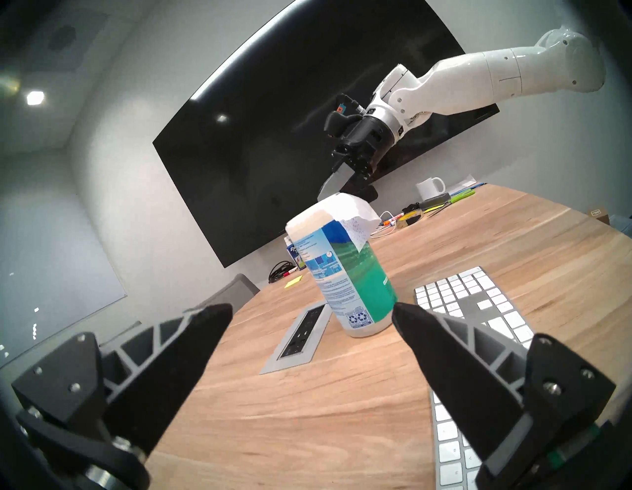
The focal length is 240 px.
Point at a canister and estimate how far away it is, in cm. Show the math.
Position in the image: (348, 274)
Edges: (318, 201), (390, 323)
Apparent size = √((390 − 318)² + (323 − 201)²) = 142 px
True size ≈ 21.3 cm
Depth = focal length × true size / apparent size = 240 × 21.3 / 142 = 36.0 cm
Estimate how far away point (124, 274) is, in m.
2.107
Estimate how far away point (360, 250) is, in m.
0.352
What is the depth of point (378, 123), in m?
0.375
